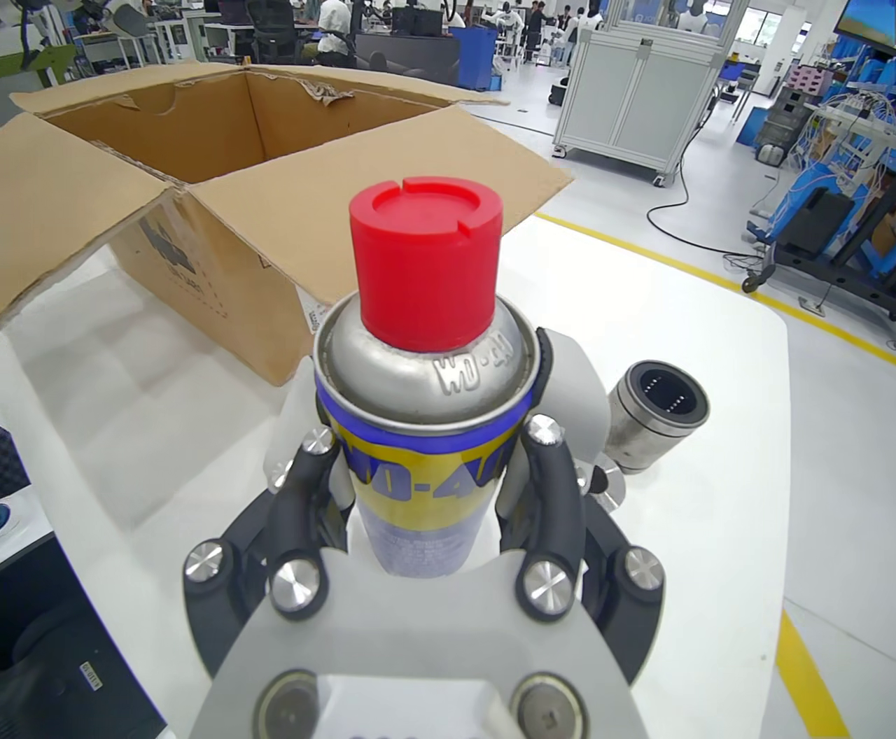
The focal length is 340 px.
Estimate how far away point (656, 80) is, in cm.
204.3
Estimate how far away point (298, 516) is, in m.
0.070
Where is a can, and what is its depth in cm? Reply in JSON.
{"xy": [428, 420], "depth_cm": 7.7}
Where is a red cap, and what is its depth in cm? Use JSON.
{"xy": [425, 262], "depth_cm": 6.4}
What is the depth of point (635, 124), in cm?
225.4
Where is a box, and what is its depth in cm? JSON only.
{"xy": [348, 175], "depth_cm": 18.2}
